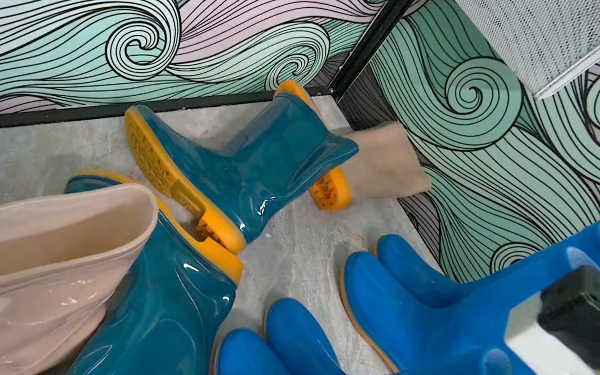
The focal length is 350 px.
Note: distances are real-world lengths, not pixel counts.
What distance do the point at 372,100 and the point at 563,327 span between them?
2.300 ft

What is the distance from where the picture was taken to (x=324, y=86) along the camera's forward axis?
0.868 metres

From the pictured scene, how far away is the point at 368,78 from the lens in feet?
2.744

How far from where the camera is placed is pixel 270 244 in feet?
1.792

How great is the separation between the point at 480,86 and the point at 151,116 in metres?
0.557

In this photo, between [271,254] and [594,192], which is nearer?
[271,254]

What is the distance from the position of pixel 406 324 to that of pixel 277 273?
0.190 metres

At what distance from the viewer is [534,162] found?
2.137ft

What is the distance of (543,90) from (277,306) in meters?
0.438

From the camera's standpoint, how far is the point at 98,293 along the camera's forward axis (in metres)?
0.228

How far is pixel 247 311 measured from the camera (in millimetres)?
471

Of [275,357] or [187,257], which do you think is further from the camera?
[275,357]

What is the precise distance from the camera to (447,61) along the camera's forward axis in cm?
70.8

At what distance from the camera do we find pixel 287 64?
0.736 m

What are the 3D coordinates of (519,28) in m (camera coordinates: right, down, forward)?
(0.284, -0.197, 0.540)

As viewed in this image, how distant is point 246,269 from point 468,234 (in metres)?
0.469

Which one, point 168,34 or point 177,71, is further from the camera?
point 177,71

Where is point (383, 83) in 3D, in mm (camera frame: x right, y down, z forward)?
(168, -207, 810)

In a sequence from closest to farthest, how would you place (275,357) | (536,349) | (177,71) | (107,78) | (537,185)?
(536,349)
(275,357)
(107,78)
(177,71)
(537,185)

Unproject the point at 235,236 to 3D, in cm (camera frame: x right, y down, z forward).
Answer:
(-8.8, 6.3, 45.6)

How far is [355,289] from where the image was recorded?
0.548m

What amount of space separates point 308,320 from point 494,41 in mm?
452

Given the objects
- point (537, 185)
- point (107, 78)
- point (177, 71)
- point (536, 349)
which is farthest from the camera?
point (537, 185)
